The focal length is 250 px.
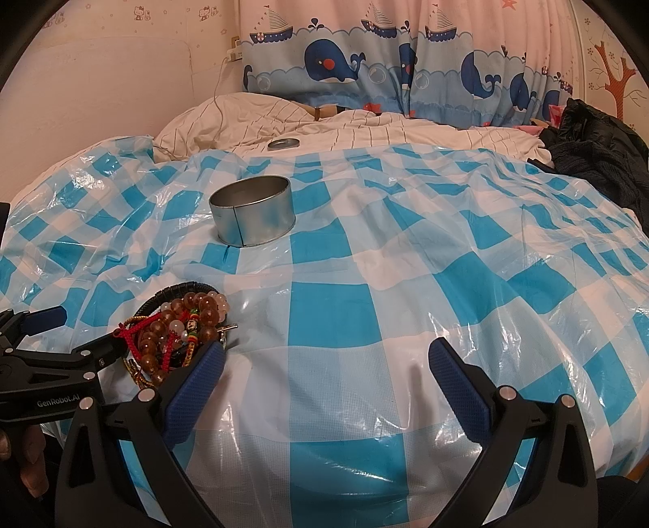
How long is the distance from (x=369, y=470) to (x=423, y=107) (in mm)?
1169

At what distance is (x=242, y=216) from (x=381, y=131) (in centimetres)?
67.3

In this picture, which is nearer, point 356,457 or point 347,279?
point 356,457

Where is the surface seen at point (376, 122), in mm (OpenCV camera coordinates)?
(195, -580, 826)

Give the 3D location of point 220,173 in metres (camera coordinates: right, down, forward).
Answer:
(-0.174, -0.164, 0.365)

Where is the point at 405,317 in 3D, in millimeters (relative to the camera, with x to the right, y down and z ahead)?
(52, 29, 158)

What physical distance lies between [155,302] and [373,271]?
0.602 ft

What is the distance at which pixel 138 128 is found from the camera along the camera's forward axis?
2.261 ft

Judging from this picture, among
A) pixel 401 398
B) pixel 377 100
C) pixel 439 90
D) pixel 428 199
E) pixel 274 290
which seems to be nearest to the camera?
pixel 401 398

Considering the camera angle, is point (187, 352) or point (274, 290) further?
point (274, 290)

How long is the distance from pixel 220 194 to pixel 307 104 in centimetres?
96.3

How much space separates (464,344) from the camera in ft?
0.448

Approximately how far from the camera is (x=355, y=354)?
0.459ft

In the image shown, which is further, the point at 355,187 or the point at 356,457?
the point at 355,187

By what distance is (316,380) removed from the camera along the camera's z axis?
0.423 ft

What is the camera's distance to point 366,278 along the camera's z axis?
20.0 cm

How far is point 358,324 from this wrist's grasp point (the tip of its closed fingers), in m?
0.034

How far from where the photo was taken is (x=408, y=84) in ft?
2.664

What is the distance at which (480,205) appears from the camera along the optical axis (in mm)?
279

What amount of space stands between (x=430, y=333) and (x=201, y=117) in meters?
0.987

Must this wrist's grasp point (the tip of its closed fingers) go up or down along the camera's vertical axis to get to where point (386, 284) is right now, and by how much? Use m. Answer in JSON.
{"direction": "up", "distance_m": 0.027}

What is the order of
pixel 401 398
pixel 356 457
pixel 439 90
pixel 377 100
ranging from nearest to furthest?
pixel 356 457
pixel 401 398
pixel 439 90
pixel 377 100

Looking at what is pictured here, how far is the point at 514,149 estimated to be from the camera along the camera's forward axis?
606 mm

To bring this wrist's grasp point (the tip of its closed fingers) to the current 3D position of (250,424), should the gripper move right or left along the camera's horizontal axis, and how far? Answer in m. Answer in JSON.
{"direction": "left", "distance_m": 0.040}

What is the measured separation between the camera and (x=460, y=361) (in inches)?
3.34

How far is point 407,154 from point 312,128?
47.3 centimetres

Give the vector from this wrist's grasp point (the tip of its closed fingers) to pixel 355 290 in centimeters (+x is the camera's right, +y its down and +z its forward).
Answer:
(2.1, -2.4, 5.5)
